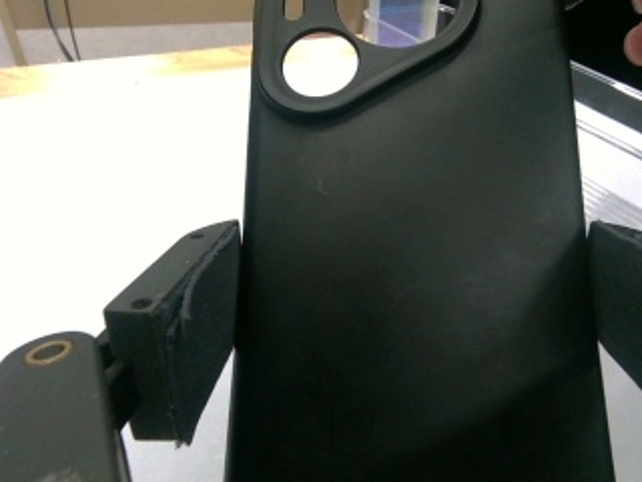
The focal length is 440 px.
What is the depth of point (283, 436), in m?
0.080
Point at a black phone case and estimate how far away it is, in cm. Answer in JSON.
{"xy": [418, 372], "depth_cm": 8.0}
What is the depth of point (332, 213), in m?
0.087
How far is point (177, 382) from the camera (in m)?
0.065
